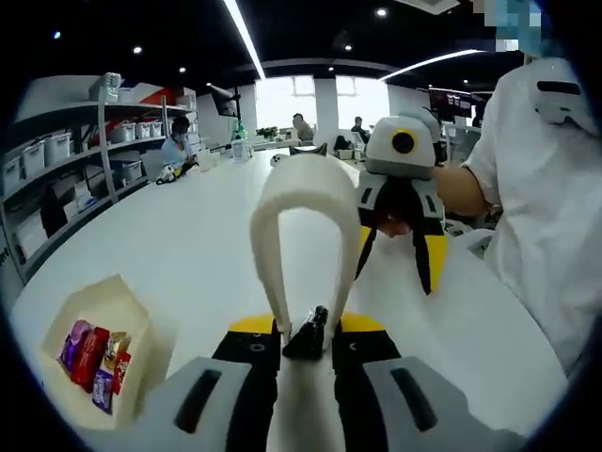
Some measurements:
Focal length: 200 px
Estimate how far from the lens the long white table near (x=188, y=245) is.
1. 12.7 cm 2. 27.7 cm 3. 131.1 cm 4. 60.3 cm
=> 2.
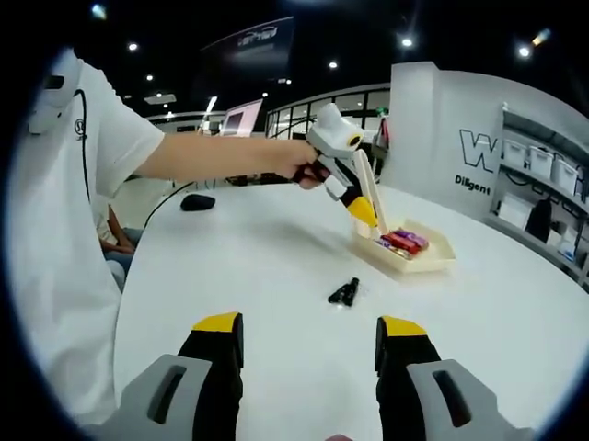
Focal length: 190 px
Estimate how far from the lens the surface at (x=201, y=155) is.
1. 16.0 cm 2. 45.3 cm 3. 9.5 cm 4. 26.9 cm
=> 4.
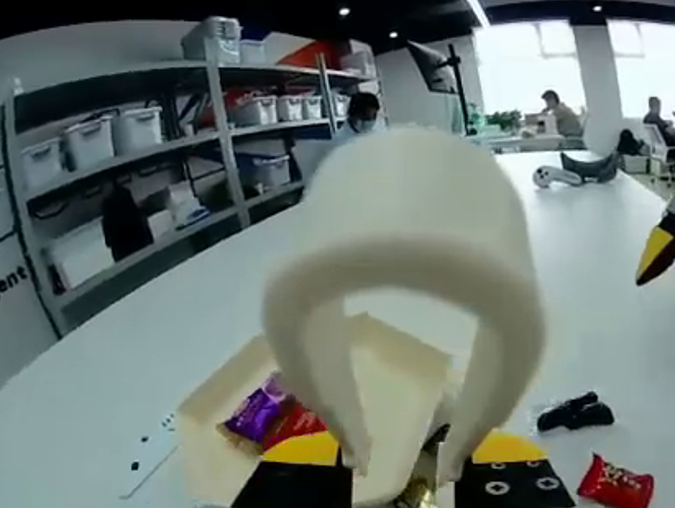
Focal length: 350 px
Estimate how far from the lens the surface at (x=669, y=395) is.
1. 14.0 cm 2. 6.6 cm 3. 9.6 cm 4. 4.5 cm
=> 1.
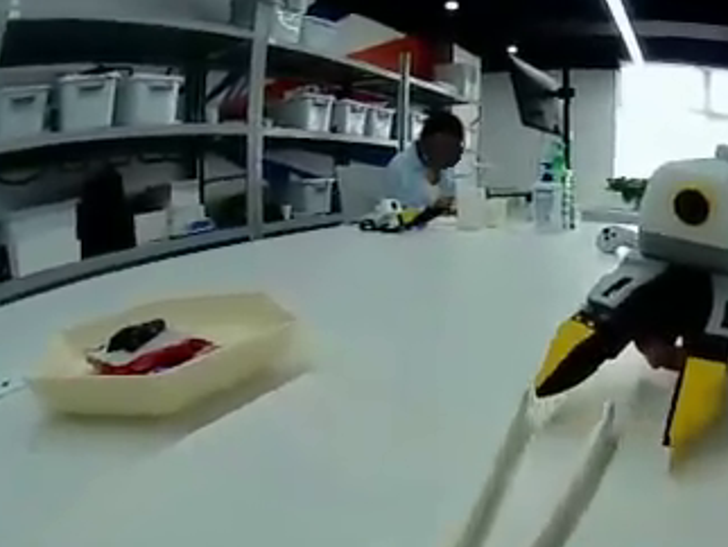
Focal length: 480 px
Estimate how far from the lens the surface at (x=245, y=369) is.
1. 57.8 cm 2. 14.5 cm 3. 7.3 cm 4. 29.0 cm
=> 4.
